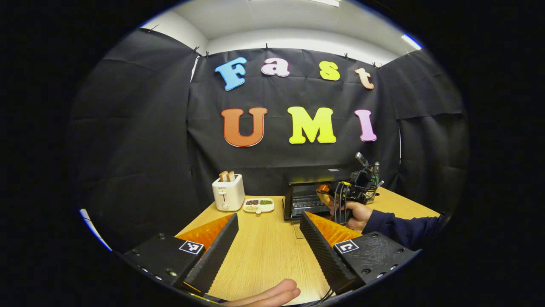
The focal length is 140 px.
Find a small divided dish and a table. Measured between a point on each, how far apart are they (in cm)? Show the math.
Small divided dish: pixel (259, 205), depth ≈ 60.8 cm
Table: pixel (264, 247), depth ≈ 32.6 cm
Difference in the image plane ≈ 6.1 cm
Depth difference = 60.8 - 32.6 = 28.2 cm
Distance = sqrt(difference in the image plane^2 + depth difference^2) = sqrt(6.1^2 + 28.2^2) = 28.9 cm
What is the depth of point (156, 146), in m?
0.53
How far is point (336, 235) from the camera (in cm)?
8.6
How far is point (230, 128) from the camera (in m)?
0.84
